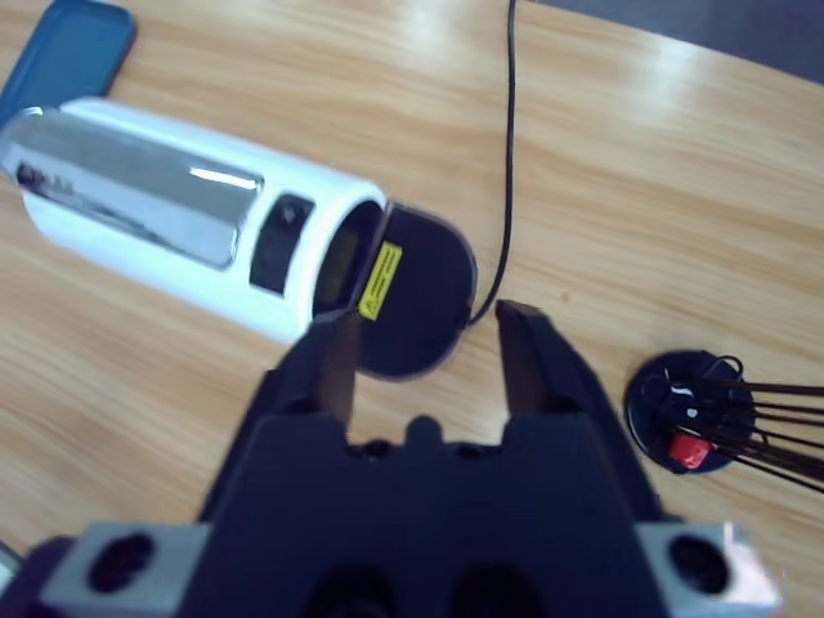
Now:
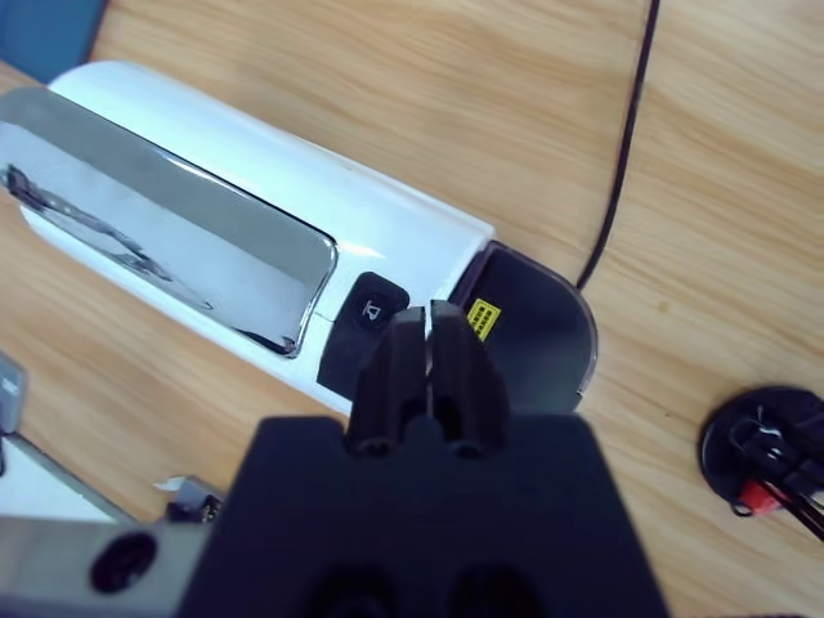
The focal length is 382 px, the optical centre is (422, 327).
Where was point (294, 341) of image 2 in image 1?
[230, 254]
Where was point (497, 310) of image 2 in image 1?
[399, 249]
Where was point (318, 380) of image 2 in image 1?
[250, 280]
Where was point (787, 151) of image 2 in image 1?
[630, 169]
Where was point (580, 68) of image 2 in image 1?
[467, 132]
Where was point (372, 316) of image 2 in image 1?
[289, 219]
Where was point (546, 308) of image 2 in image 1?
[434, 244]
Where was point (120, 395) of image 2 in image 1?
[69, 452]
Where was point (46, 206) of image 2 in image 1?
[45, 187]
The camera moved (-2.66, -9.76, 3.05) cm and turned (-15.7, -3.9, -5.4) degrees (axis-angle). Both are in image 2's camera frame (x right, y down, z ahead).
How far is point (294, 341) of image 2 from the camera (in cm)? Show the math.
In image 1: (230, 254)
Lens distortion: small
Without the rotation = (230, 254) rotated by (15.7, 3.9, 5.4) degrees = (257, 122)
Shift in y = 122 − 341 = -219 px
Pixels from centre = 122 − 327 = -205 px
Depth = (focal length × move down − pixels from centre × move ahead) ÷ shift = (382 × (-9.76) − (-205) × 3.05) ÷ (-219) = (-3728.32 − (-625.25)) ÷ (-219) = -3103.07 ÷ (-219) = 14.2 cm
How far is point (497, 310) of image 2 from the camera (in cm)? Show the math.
In image 1: (399, 249)
Lens distortion: small
Without the rotation = (399, 249) rotated by (15.7, 3.9, 5.4) degrees = (438, 130)
Shift in y = 130 − 310 = -180 px
Pixels from centre = 130 − 327 = -197 px
Depth = (focal length × move down − pixels from centre × move ahead) ÷ shift = (382 × (-9.76) − (-197) × 3.05) ÷ (-180) = (-3728.32 − (-600.85)) ÷ (-180) = -3127.47 ÷ (-180) = 17.4 cm
